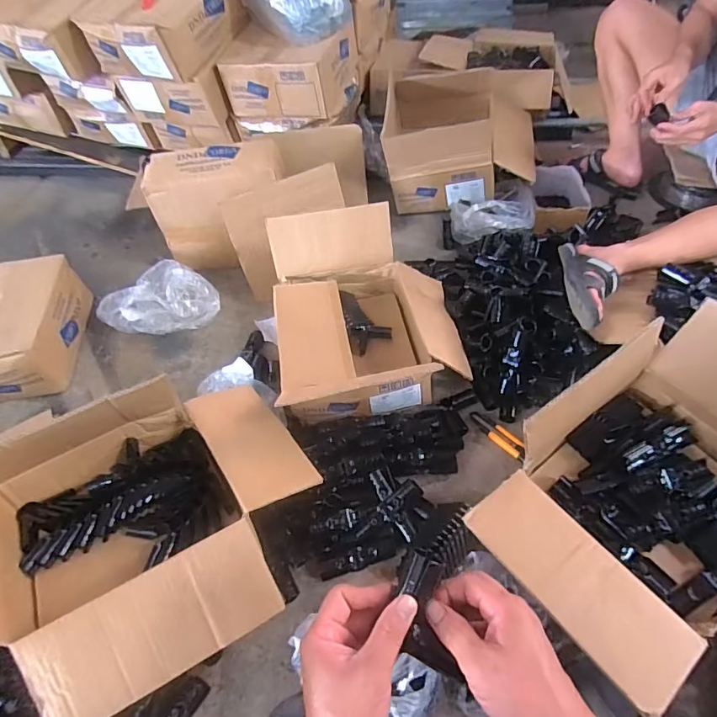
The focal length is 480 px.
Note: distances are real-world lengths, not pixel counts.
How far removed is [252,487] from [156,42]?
3.554 ft

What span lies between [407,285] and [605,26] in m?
1.05

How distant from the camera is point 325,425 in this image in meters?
0.92

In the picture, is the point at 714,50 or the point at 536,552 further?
the point at 714,50

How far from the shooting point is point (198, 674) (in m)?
0.71

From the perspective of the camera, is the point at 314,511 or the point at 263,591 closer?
the point at 263,591

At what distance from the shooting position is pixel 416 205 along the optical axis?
1367 millimetres

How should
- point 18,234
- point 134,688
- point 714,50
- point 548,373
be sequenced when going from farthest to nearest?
point 18,234, point 714,50, point 548,373, point 134,688

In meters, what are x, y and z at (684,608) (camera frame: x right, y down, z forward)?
(0.464, 0.357, 0.681)

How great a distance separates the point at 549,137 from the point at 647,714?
165.6 cm

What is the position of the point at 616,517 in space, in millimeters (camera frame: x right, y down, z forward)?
(406, 251, 753)

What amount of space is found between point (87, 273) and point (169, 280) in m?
0.35

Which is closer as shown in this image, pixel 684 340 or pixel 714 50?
pixel 684 340

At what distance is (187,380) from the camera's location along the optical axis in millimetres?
1075

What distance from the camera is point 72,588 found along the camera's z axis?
2.367ft

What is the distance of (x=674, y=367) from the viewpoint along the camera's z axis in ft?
2.55

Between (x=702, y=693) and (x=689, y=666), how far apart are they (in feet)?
0.45

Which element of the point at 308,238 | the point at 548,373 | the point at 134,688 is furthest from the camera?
the point at 308,238

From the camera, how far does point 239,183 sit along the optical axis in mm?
1143

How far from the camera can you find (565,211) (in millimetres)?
1235

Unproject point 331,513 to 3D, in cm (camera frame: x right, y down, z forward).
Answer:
(-4.7, 26.6, 81.9)

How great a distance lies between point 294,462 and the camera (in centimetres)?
78.0

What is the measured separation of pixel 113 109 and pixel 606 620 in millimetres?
1711
